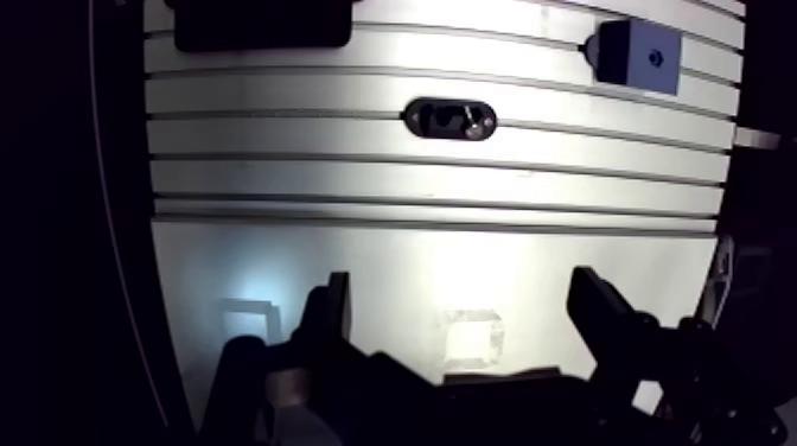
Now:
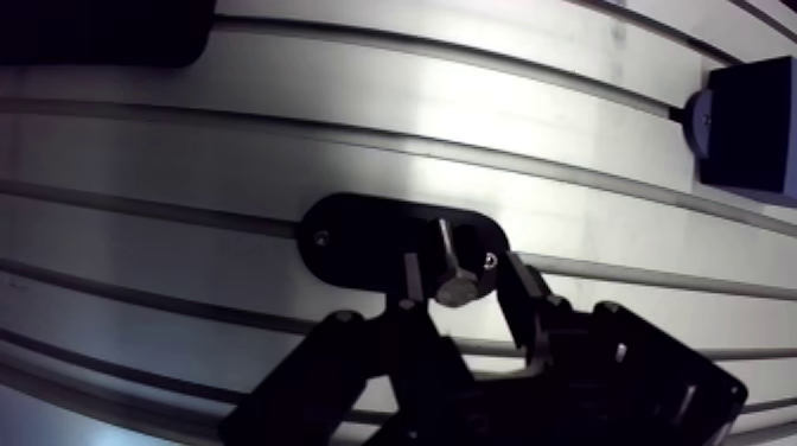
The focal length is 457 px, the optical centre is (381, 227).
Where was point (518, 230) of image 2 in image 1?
[502, 108]
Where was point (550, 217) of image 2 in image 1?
[516, 102]
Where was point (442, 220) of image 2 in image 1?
[466, 106]
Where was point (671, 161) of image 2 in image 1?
[579, 72]
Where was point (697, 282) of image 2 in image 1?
[605, 133]
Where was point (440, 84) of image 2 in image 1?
[460, 47]
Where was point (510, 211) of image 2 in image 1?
[496, 100]
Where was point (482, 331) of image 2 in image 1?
[489, 156]
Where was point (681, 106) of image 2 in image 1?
[582, 43]
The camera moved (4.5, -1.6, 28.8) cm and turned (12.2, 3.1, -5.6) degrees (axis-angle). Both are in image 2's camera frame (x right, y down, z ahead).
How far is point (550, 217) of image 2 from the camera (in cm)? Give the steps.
Match in image 1: (516, 102)
Lens distortion: too large to triangulate
Estimated depth ≈ 22.8 cm
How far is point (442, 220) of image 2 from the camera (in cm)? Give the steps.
Match in image 1: (466, 106)
Lens distortion: small
With the camera's turn undone = (466, 106) rotated by (-12.2, -3.1, 5.6) degrees = (445, 214)
Parallax in y = 214 - 220 = -6 px, too small to triangulate
Estimated depth ≈ 21.2 cm
